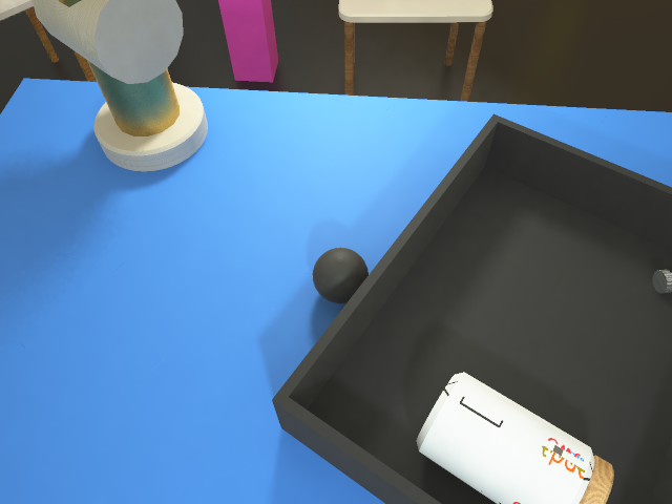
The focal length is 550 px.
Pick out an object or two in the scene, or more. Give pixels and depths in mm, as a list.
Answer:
- ball (339, 274): 532 mm

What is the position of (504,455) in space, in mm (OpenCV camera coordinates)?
(126, 151, 412)

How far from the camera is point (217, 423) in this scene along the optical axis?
0.506 metres

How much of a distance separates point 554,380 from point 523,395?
0.035 metres

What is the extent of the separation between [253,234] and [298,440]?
0.781 feet

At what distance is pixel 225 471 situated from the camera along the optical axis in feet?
1.581

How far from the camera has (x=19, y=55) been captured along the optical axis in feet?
7.340

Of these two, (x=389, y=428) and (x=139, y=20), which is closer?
(x=389, y=428)

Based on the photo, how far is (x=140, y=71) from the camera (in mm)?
582

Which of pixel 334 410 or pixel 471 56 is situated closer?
pixel 334 410

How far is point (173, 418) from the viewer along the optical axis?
510mm

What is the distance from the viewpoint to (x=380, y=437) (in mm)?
493

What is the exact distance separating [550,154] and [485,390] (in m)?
0.292

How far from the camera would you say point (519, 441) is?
414 mm

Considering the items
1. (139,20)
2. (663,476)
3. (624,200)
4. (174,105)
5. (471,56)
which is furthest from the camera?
(471,56)

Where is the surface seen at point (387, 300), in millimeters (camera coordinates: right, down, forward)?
(54, 50, 571)

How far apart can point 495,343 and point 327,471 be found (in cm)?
20.2

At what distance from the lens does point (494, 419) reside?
0.424 m
